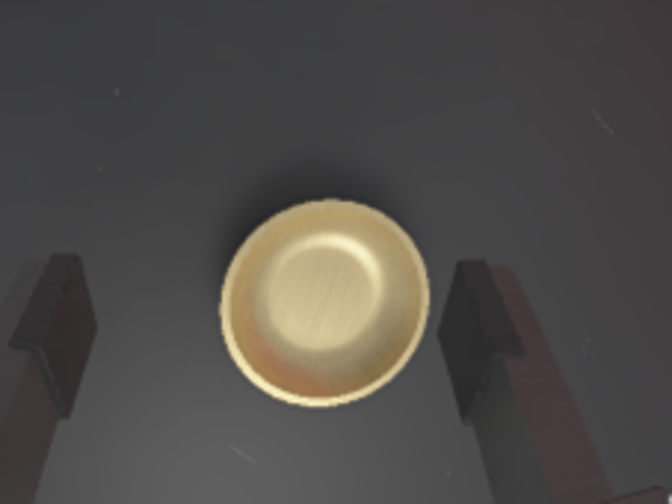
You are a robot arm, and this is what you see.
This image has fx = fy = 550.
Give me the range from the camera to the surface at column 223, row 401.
The depth is 21.9 cm.
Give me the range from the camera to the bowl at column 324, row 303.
The depth is 21.8 cm.
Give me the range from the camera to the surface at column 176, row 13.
The depth is 19.1 cm.
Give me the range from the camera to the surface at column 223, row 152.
The depth is 20.4 cm.
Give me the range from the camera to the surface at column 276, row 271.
The depth is 21.2 cm.
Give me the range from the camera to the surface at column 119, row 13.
The depth is 18.6 cm.
